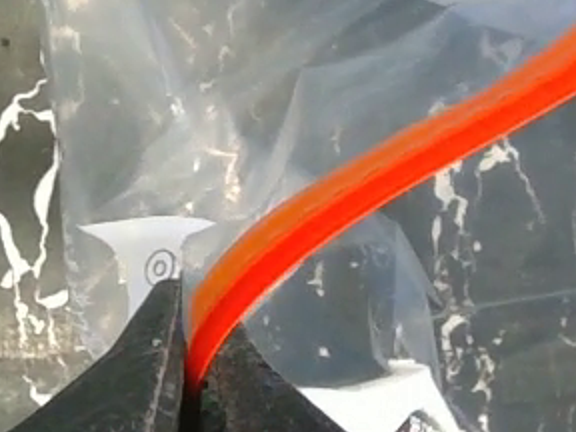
I need to know: is point 515,317 over 70 cm from the camera?

No

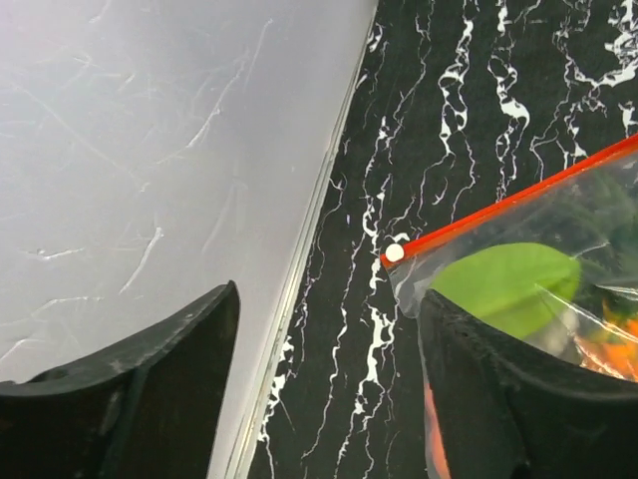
I need to know: is point 541,458 over 7.8 cm from the camera?

No

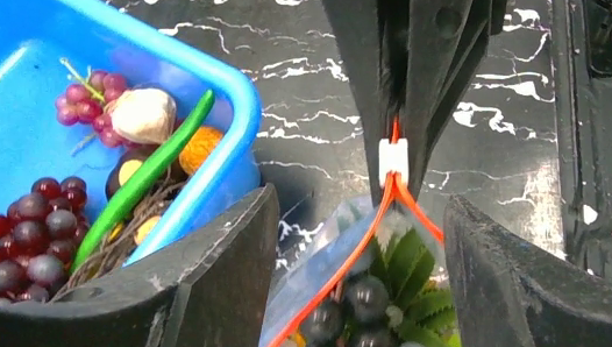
I need to know: is point 236,219 over 9.9 cm from the camera?

Yes

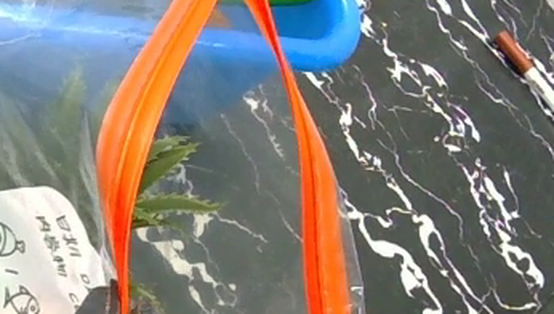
I need to know: is point 196,0 over 10 cm from the camera?

Yes

